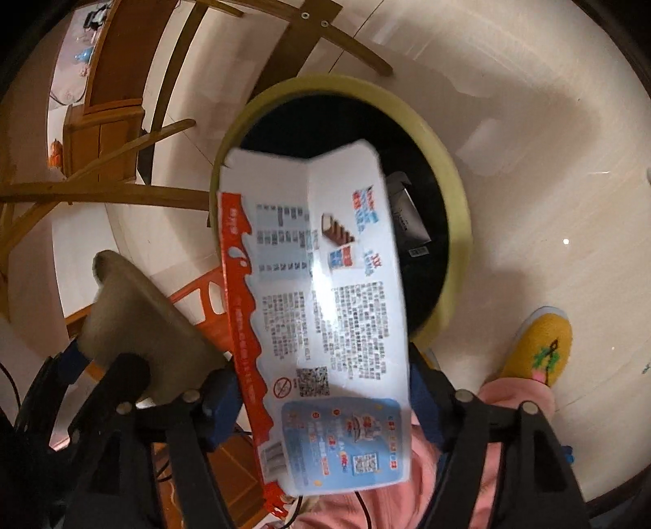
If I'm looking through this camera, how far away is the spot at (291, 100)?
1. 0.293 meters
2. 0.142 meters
2. 0.142 meters
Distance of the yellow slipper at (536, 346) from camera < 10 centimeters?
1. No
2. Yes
1. No
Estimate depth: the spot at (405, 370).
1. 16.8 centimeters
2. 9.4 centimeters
2. 9.4 centimeters
